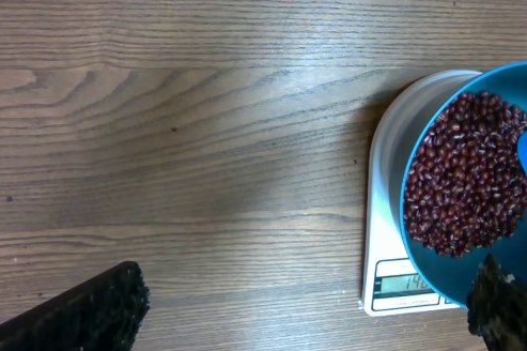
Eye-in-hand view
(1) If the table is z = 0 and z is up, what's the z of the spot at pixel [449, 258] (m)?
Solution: About 0.055 metres
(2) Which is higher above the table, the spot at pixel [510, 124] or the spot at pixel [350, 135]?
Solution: The spot at pixel [510, 124]
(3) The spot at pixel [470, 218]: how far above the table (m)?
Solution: About 0.059 metres
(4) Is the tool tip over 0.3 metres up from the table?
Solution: No
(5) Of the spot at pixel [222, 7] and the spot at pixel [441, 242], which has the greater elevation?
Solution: The spot at pixel [441, 242]
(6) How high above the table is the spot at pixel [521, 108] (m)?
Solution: About 0.049 metres
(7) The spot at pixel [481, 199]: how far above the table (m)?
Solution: About 0.058 metres
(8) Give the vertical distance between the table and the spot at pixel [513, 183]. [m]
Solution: About 0.056 metres
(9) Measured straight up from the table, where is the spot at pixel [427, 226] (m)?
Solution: About 0.056 metres
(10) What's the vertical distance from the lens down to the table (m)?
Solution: About 0.291 metres
